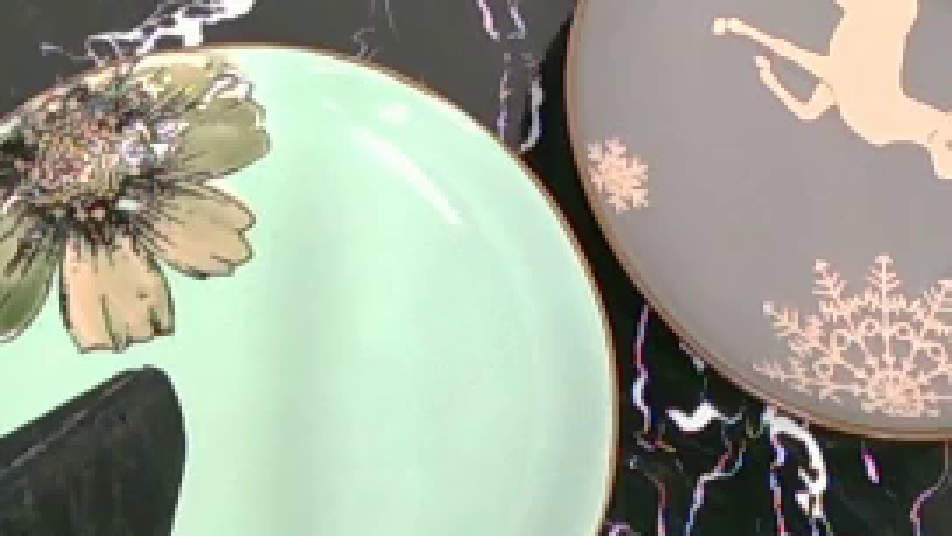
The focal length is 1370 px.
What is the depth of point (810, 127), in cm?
46.0
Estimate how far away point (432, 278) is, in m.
0.403
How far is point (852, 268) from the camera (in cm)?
44.6
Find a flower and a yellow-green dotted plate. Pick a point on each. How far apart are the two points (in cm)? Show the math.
Flower: at (92, 187), depth ≈ 37.5 cm
Yellow-green dotted plate: at (278, 225), depth ≈ 39.3 cm
Offset across the image ≈ 4.8 cm
Depth offset = 39.3 − 37.5 = 1.8 cm
Total distance = √(offset across the image² + depth offset²) = √(4.8² + 1.8²) = 5.1 cm
